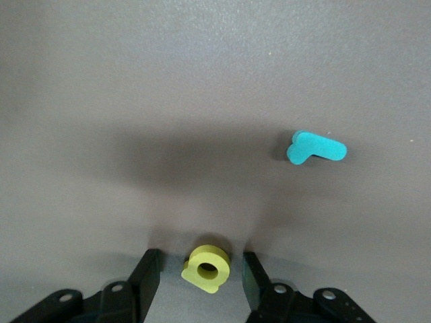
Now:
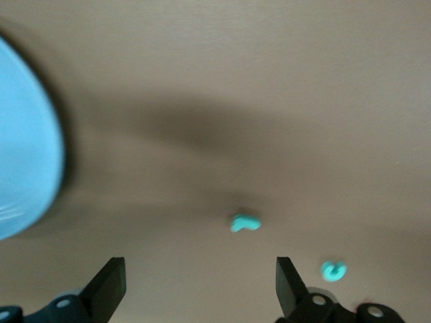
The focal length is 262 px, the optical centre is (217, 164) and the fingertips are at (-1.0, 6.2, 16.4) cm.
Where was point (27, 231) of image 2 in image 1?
out of view
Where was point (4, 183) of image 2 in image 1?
out of view
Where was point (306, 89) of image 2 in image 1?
out of view
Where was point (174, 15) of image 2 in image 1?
out of view
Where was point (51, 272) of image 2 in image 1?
out of view
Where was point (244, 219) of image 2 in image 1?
[313, 136]
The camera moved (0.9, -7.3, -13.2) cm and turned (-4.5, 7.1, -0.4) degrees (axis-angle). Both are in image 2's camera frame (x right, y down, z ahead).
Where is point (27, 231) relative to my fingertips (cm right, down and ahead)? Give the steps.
Same point in image 1: out of view, so can't triangulate
Depth by eye ≈ 25.3 cm
Right of the camera ≈ -18.6 cm
Down from the camera ≈ 6.5 cm
Offset = (right, down, depth) - fingertips = (-18.6, 6.5, 25.3) - (-1.0, 6.2, 16.4) = (-17.6, 0.3, 8.9) cm
Between the fingers? no
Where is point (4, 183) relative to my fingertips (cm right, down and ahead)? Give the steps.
Same point in image 1: out of view, so can't triangulate
Depth by eye ≈ 22.7 cm
Right of the camera ≈ -18.7 cm
Down from the camera ≈ 1.7 cm
Offset = (right, down, depth) - fingertips = (-18.7, 1.7, 22.7) - (-1.0, 6.2, 16.4) = (-17.7, -4.5, 6.3) cm
Between the fingers? no
